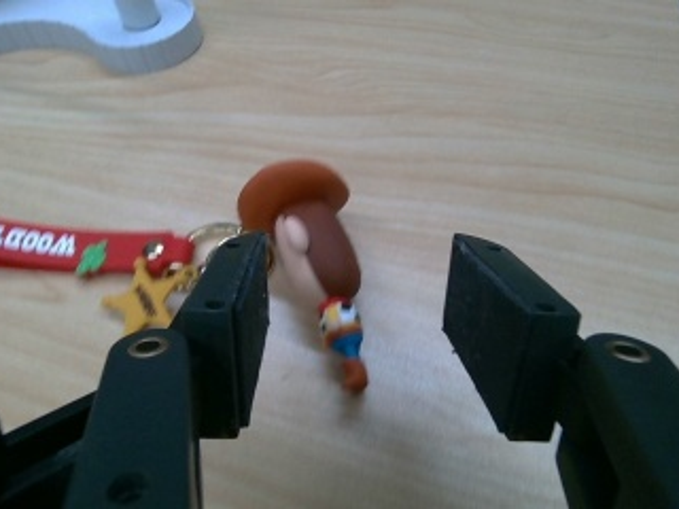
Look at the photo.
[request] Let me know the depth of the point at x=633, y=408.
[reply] Roughly 5.8 cm
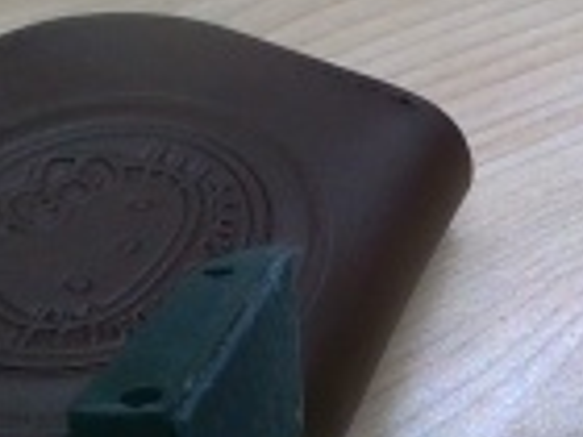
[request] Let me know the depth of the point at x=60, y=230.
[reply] Roughly 13.6 cm
